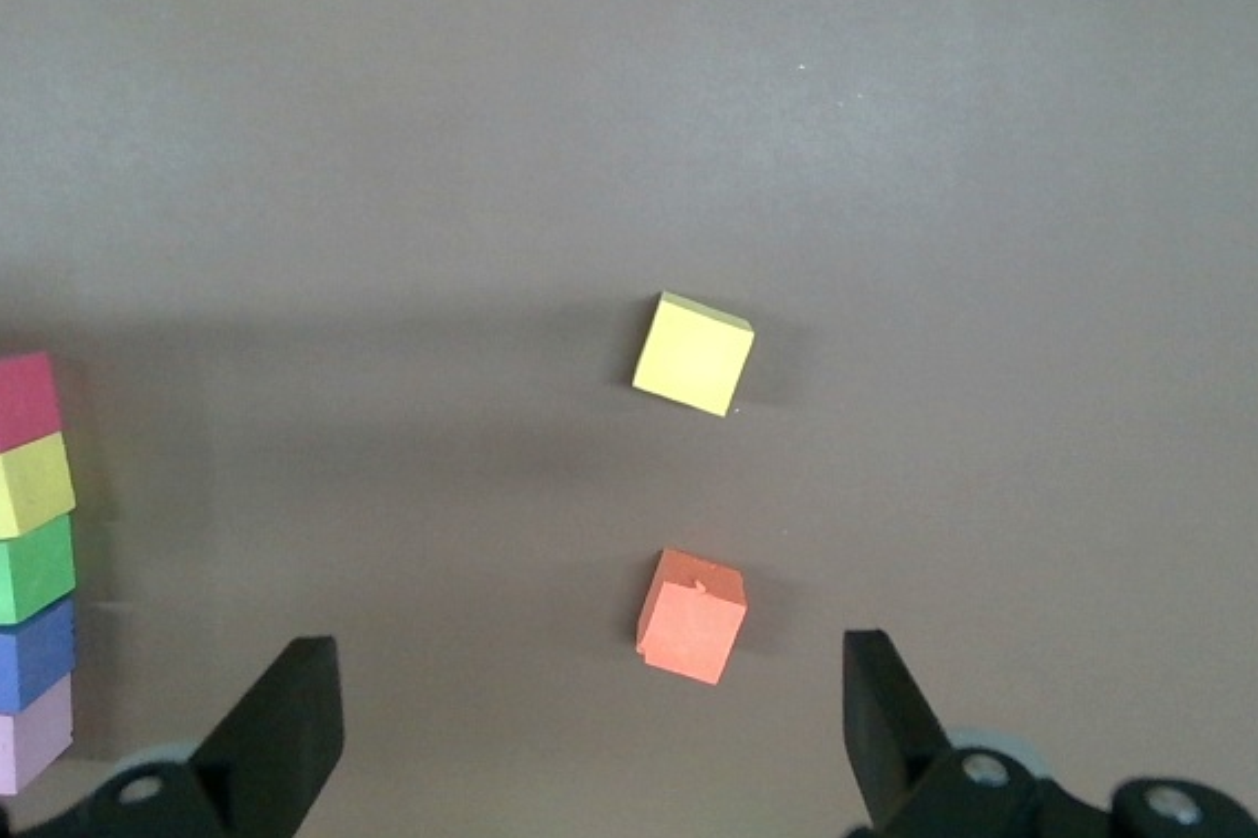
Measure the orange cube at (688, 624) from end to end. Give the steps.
True size ≈ 7.7 cm
Endpoints: (673, 671), (710, 562)
Size in pixels = √((710 - 673)² + (671 - 562)²) = 115 px
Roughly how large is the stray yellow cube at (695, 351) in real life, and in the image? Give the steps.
True size ≈ 6.2 cm
Endpoints: (679, 400), (710, 308)
Size in pixels = √((710 - 679)² + (400 - 308)²) = 97 px
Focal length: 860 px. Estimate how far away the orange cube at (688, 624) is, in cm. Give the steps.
Depth = focal length · true size / size in pixels = 860 · 7.7 / 115 = 57.6 cm
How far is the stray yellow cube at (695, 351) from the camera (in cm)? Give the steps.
Depth = focal length · true size / size in pixels = 860 · 6.2 / 97 = 55.0 cm
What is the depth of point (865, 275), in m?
0.591
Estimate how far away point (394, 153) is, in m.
0.586
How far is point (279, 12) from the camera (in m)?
0.573
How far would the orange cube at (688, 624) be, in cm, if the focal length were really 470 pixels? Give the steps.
Depth = focal length · true size / size in pixels = 470 · 7.7 / 115 = 31.5 cm
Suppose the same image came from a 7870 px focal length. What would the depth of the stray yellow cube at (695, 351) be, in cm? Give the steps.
Depth = focal length · true size / size in pixels = 7870 · 6.2 / 97 = 503.0 cm
